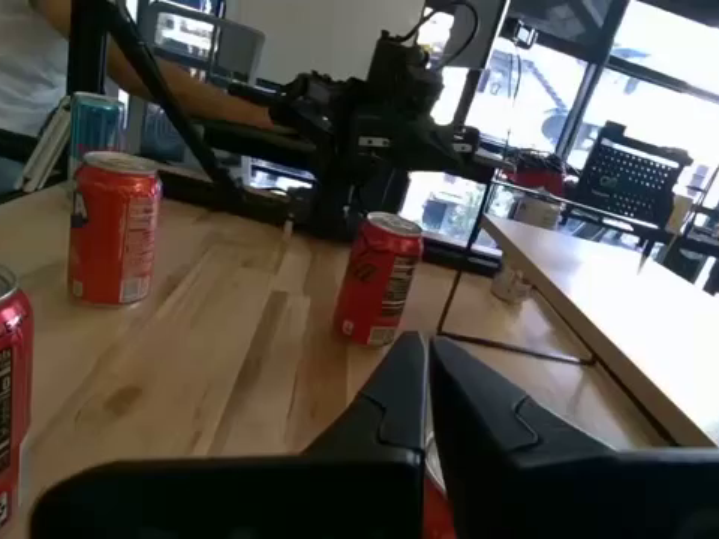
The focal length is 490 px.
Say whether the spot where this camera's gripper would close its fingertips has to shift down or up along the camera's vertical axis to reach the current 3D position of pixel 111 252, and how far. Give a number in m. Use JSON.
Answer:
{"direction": "up", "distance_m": 0.033}

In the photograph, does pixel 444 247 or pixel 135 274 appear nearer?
pixel 135 274

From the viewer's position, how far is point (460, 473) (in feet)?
0.249

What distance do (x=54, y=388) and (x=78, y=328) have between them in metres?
0.074

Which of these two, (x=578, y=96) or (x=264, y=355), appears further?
(x=578, y=96)

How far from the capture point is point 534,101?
349.0 centimetres

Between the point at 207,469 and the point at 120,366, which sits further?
the point at 120,366

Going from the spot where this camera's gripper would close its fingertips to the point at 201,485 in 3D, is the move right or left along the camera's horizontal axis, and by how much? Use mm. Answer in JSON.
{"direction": "left", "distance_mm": 29}

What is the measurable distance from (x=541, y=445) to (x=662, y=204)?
2.756 m

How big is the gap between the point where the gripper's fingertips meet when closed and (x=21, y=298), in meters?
0.190

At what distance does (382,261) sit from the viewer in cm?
44.2

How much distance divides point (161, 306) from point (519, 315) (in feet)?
1.522

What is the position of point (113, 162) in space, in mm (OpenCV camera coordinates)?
(-195, -85, 398)

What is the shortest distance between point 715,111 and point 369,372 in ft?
13.449

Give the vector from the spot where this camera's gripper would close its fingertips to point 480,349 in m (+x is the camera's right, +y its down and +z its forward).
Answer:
(0.120, 0.073, 0.438)

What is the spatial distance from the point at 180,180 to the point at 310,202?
19.8 centimetres

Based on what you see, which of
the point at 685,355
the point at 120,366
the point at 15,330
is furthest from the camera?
the point at 120,366

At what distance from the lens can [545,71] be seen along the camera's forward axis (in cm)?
342.5

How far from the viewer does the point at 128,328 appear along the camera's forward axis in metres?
0.412

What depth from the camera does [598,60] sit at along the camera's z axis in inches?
132.64

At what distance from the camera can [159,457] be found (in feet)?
0.978

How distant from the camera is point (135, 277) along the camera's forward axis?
42.5 cm

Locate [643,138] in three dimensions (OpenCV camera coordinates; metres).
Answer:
(1.383, -0.639, 2.261)

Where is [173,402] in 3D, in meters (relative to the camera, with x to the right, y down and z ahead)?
(-0.129, 0.092, 0.346)

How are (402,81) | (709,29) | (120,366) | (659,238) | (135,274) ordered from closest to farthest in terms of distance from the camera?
(120,366) < (135,274) < (402,81) < (659,238) < (709,29)

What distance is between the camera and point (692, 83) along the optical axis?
3355mm

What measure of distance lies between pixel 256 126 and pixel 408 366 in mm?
1134
